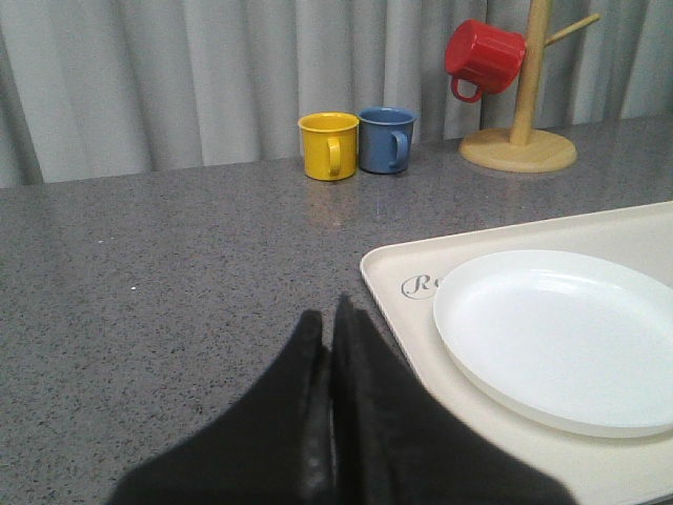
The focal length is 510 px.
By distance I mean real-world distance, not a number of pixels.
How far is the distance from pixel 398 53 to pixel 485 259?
375 millimetres

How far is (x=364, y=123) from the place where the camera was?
2.111 ft

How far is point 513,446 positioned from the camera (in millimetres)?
293

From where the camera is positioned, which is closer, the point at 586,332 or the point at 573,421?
the point at 573,421

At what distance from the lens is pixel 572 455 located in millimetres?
287

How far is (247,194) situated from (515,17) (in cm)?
45.7

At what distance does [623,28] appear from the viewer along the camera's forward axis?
30.76 inches

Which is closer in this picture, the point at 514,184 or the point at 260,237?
the point at 260,237

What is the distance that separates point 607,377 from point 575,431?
62mm

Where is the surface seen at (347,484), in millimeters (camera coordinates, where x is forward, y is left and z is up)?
(85, -2, -42)

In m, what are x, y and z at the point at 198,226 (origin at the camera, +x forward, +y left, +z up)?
(0.548, 0.148, 0.003)

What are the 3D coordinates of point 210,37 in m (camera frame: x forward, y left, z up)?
(0.636, 0.155, 0.235)

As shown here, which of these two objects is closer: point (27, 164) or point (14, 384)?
point (14, 384)

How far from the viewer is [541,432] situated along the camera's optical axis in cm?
30.0

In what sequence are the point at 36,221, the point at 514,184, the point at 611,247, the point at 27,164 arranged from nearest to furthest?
1. the point at 611,247
2. the point at 36,221
3. the point at 514,184
4. the point at 27,164

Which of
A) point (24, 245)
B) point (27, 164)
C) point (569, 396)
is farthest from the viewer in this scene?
point (27, 164)

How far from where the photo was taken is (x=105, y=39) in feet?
1.992

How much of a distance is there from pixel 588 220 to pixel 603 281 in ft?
0.392

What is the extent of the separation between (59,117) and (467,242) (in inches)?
19.94

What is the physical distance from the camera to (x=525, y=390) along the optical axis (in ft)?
1.068

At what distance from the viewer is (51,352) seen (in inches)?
14.81

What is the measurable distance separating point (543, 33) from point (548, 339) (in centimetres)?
42.6

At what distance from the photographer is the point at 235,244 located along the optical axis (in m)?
0.511
